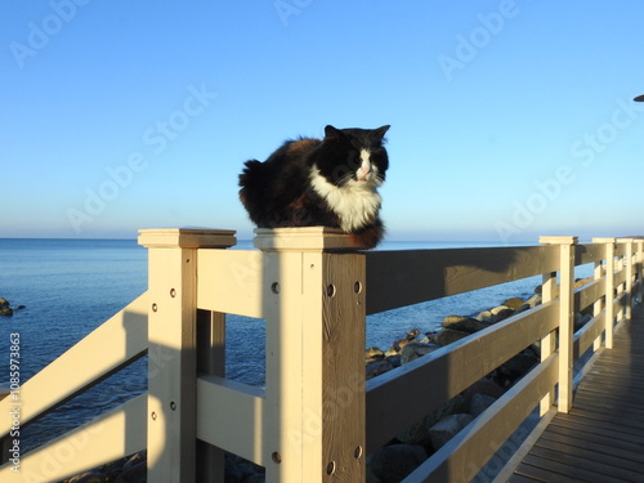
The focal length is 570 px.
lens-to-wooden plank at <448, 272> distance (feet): 6.8
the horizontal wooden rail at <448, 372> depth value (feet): 6.9
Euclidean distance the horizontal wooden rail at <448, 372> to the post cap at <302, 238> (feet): 3.2
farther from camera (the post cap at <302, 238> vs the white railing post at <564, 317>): white railing post
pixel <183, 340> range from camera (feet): 5.5
